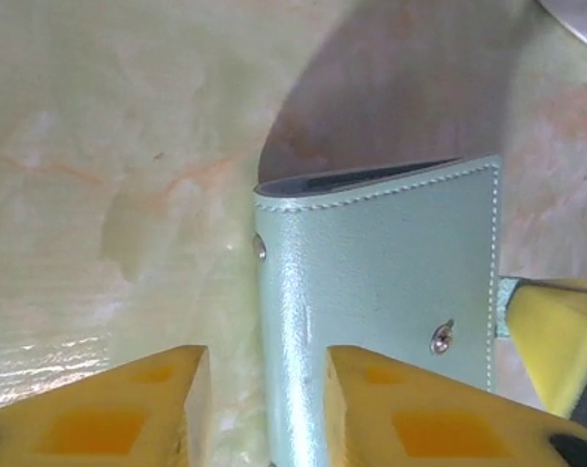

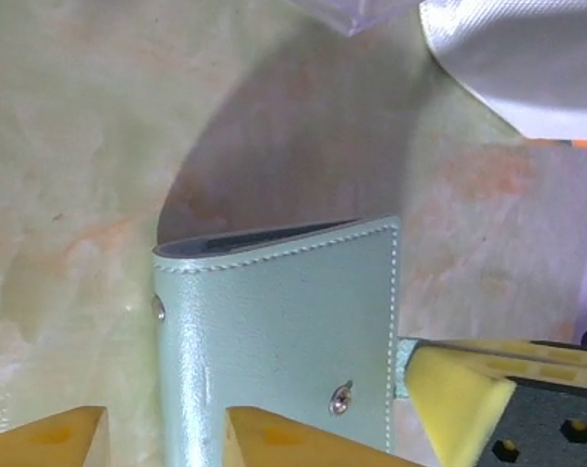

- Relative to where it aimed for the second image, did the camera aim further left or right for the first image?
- Left
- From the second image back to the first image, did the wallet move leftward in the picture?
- No
